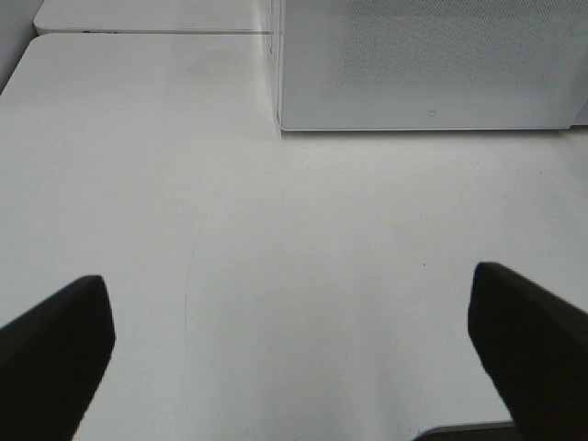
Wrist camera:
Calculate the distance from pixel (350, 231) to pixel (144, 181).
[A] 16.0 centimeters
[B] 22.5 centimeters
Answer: B
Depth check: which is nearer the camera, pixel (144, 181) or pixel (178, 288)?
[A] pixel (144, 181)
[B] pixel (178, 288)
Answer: B
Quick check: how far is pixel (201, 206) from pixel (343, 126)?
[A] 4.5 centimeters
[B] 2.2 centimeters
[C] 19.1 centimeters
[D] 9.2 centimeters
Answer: C
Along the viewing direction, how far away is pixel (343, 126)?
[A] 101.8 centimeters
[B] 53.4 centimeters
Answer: B
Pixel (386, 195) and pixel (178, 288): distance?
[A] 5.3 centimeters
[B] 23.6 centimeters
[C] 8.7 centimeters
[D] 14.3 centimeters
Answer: B
